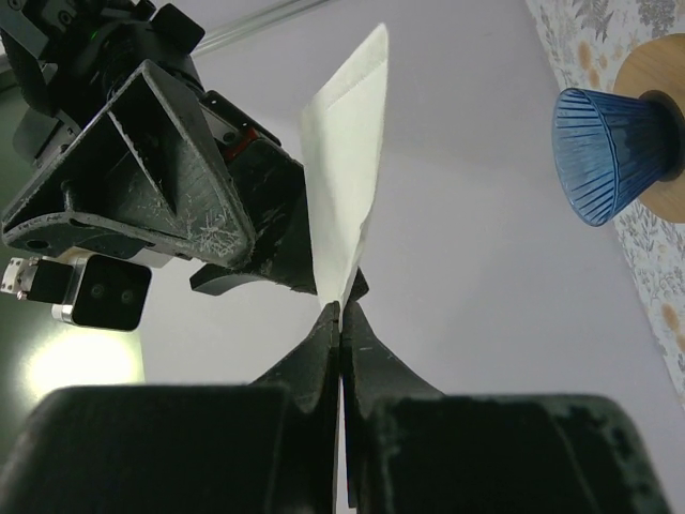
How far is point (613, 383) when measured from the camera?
662mm

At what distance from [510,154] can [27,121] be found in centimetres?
71.3

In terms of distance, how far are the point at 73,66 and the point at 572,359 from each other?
739 mm

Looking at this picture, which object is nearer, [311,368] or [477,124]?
[311,368]

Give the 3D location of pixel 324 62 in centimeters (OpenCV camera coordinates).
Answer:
(-5.1, -41.2, 88.0)

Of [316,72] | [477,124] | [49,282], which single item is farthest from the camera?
[316,72]

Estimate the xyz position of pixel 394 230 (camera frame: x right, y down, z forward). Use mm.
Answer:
(85, -52, 789)

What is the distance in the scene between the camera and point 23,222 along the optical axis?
0.17 m

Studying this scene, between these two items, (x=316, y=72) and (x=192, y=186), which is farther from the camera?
(x=316, y=72)

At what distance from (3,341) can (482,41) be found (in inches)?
50.67

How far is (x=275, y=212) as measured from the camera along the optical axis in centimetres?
23.1

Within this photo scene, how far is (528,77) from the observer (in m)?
0.78

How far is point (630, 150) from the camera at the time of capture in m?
0.24

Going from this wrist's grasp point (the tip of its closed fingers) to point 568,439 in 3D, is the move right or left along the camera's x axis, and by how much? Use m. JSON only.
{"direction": "right", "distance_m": 0.019}

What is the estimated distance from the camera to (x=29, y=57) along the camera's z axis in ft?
0.72

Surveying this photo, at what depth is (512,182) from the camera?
753 millimetres

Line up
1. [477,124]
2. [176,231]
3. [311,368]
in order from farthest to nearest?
[477,124] → [176,231] → [311,368]

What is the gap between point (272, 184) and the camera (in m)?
0.22

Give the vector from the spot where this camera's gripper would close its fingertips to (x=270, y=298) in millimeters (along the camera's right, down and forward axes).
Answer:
(-146, 55, 638)

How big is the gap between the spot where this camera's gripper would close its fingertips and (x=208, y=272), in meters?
0.13

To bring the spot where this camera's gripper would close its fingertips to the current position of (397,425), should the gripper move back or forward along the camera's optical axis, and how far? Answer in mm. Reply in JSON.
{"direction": "back", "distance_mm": 115}

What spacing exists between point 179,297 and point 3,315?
55.9 centimetres

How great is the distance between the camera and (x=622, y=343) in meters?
0.67

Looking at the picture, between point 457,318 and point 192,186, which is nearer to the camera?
point 192,186

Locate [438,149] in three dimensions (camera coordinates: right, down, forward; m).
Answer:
(0.170, -0.207, 0.796)

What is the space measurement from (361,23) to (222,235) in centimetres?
90.0

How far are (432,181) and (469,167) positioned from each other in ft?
0.23
